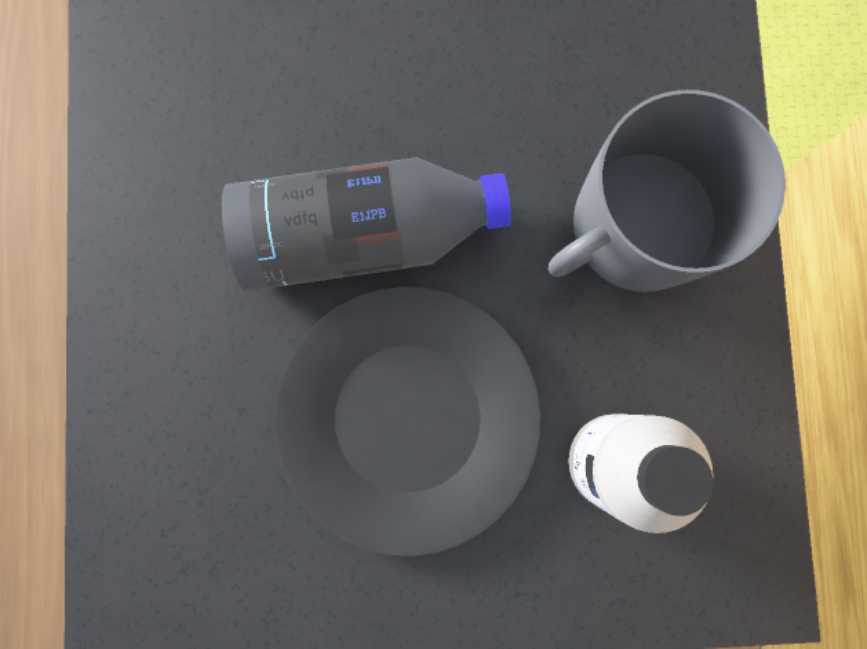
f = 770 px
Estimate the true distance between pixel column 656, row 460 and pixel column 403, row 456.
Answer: 162 mm
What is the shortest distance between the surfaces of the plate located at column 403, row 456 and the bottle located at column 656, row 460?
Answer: 21 mm
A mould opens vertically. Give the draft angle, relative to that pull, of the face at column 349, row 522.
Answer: 70°
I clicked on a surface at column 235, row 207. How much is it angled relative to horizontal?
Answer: 18°
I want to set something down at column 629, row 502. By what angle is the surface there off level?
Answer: 57°
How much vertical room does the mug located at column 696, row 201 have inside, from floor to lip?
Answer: 83 mm
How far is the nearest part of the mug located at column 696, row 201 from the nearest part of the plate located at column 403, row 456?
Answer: 42 mm
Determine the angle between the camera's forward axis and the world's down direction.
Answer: 6°
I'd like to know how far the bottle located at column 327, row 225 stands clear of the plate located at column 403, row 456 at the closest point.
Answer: 10 mm
